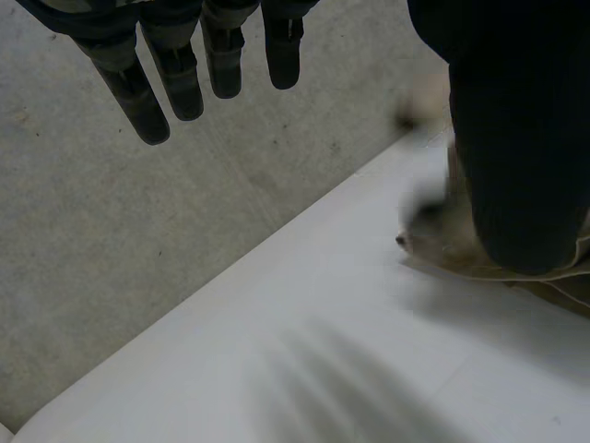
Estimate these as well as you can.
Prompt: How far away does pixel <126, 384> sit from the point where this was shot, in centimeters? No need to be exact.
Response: 50 cm

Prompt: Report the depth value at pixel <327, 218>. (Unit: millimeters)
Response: 641 mm

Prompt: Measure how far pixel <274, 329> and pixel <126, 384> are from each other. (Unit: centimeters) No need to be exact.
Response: 25 cm

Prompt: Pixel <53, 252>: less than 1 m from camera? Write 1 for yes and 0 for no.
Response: 1

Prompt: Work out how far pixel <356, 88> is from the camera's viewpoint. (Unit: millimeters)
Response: 801 mm

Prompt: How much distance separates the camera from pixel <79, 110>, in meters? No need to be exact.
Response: 0.61 m

